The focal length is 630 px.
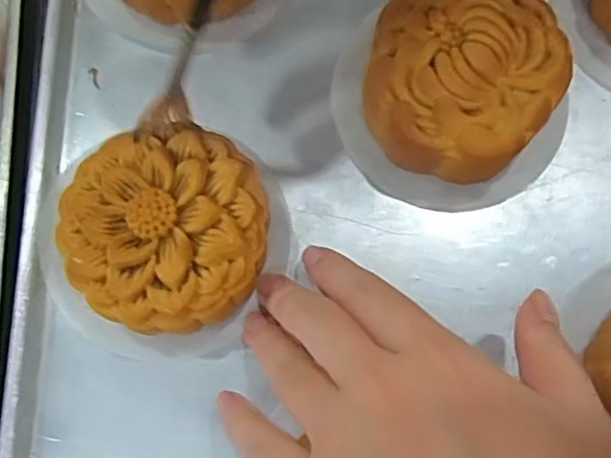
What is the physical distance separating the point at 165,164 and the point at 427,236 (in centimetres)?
10.7

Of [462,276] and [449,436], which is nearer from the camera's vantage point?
[449,436]

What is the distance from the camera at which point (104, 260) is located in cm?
21.9

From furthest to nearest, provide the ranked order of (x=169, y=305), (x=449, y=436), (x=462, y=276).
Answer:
1. (x=462, y=276)
2. (x=169, y=305)
3. (x=449, y=436)

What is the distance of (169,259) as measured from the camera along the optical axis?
8.63 inches

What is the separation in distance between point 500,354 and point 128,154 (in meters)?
0.158

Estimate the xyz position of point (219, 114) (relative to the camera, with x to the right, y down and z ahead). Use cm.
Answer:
(-3.5, -4.6, 26.7)

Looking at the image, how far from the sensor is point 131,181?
0.226 m

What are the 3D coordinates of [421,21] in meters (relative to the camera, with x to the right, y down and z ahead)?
(0.043, -0.076, 0.244)

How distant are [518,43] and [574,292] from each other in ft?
0.321

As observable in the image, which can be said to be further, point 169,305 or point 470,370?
point 169,305

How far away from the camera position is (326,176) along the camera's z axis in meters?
0.264

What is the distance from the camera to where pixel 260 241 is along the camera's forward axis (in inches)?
8.93

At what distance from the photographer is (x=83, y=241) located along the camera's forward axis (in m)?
0.221

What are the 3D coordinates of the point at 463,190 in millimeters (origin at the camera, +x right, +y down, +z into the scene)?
(64, -15, 259)

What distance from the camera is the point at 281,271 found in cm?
25.3

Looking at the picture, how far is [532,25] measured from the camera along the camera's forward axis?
9.63 inches

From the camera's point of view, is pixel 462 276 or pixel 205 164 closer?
pixel 205 164

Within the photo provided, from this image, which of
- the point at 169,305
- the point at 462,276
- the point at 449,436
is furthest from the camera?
the point at 462,276

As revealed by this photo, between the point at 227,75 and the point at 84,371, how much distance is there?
133mm

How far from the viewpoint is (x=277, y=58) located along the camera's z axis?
0.277 m

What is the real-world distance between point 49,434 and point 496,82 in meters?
0.211

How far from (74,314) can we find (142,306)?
0.045 metres
